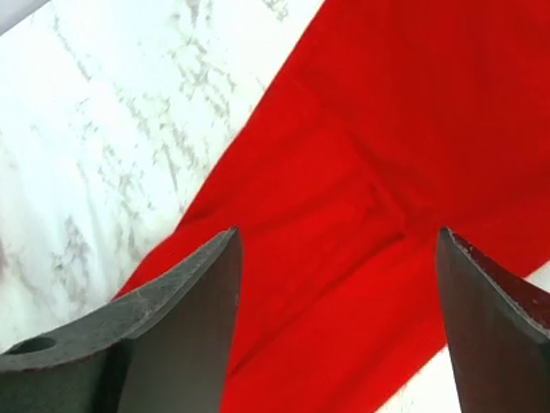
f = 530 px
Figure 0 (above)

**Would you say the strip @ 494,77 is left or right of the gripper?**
right

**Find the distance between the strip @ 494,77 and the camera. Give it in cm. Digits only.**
33.9

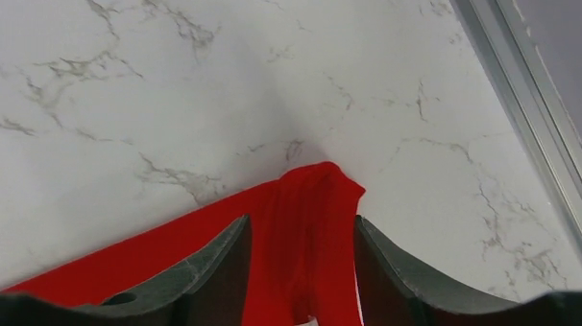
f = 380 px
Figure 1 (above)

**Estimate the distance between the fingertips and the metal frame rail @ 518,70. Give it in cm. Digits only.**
16.4

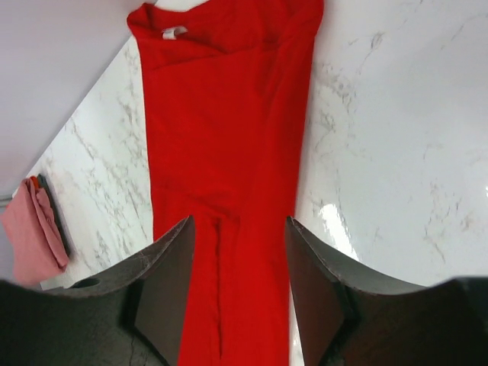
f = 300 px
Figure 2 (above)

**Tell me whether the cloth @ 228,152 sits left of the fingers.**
yes

